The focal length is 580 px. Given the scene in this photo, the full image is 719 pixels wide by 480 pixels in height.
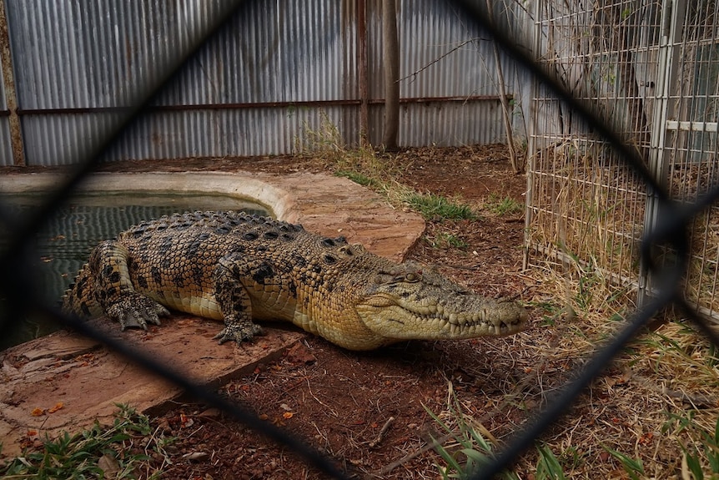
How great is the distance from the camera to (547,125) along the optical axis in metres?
3.93

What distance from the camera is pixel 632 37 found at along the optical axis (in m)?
3.48

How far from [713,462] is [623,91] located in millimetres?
1863

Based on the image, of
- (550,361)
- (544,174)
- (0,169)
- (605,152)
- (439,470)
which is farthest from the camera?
(0,169)

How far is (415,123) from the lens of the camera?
10.9m

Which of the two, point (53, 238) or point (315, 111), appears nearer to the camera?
point (53, 238)

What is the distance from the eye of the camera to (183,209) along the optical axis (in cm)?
770

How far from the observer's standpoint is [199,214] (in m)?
3.83

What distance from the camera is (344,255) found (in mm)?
3076

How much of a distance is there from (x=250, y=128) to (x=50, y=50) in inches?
137

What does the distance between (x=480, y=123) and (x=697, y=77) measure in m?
8.68

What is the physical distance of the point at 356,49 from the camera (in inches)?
413

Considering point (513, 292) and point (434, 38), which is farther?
point (434, 38)

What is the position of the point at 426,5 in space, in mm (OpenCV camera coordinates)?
(1175, -4103, 10148)

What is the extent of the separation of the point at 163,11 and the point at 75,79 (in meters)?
2.15

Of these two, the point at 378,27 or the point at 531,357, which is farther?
the point at 378,27

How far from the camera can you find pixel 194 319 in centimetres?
340

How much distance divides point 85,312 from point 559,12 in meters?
3.68

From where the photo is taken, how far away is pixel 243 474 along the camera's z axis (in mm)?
2029

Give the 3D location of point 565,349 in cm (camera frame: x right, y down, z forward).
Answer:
(101, 53, 284)

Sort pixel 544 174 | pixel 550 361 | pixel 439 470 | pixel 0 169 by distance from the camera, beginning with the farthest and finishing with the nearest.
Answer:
1. pixel 0 169
2. pixel 544 174
3. pixel 550 361
4. pixel 439 470

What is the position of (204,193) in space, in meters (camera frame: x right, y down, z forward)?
(-2.25, -0.68, 8.43)

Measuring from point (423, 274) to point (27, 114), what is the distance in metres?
9.30
